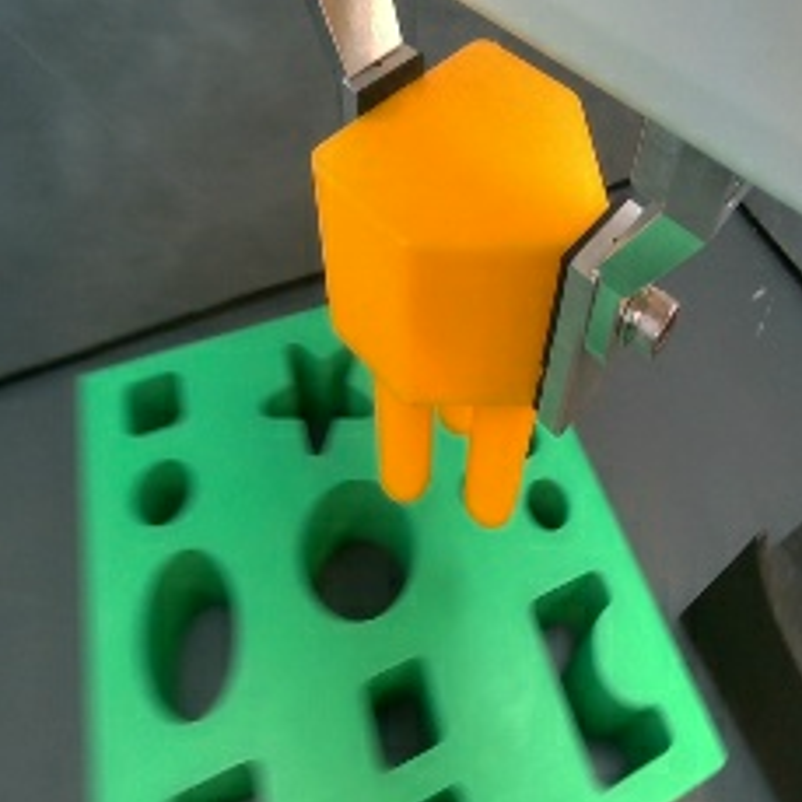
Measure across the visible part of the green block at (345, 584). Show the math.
Physical size ≈ 24.1 cm
Edge pixels: (85, 584), (646, 584)
Size in the image = 646 − 85 = 561 px
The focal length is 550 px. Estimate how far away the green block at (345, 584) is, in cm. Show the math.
Distance = focal length × physical size ÷ size in the image = 550 × 24.1 ÷ 561 = 23.6 cm
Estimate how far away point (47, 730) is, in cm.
24.3
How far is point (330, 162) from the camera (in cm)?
12.1
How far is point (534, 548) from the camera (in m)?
0.252
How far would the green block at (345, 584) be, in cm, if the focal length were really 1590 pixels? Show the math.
Distance = focal length × physical size ÷ size in the image = 1590 × 24.1 ÷ 561 = 68.3 cm
